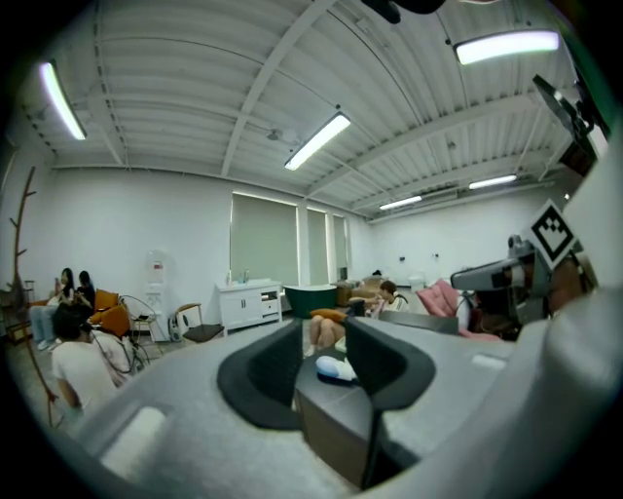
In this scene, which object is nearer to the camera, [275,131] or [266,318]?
[275,131]

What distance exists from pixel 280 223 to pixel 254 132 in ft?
6.23

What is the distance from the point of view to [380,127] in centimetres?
159.3

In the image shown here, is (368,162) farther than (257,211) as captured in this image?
No

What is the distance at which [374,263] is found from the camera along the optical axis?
17.246ft

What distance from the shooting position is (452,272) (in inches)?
136.64

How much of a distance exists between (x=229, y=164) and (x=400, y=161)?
117.42 inches

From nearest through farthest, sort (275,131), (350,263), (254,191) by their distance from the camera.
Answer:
(275,131) < (254,191) < (350,263)

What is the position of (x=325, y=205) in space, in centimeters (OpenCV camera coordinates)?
(17.4, -116.0, 409.2)

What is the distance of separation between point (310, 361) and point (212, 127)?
8.171ft

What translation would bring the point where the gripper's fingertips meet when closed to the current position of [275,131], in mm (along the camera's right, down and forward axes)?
(-478, -1293, 1206)

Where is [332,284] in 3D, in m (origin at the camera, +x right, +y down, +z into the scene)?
(0.320, 0.946, 3.555)

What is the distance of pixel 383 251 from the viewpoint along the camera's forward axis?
5111 mm

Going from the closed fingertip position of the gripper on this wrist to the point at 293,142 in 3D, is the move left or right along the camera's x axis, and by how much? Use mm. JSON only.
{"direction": "left", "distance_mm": 391}

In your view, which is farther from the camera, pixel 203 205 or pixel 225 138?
pixel 203 205

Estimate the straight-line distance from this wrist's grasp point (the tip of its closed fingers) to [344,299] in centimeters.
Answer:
329.5

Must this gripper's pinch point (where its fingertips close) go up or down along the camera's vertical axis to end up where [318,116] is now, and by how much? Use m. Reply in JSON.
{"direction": "up", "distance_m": 1.630}

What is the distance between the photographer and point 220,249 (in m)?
2.26

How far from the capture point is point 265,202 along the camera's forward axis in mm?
2962

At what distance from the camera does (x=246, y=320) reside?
193.8 cm

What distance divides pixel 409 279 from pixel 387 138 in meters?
3.76

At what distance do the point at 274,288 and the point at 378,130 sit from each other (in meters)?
2.88

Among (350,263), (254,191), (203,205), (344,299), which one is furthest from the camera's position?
(350,263)

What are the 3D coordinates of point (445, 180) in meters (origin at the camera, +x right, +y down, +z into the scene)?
(2.734, -1.417, 2.459)

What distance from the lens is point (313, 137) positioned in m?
1.48

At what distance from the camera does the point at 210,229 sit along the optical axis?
85.36 inches

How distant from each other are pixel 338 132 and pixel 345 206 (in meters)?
2.88
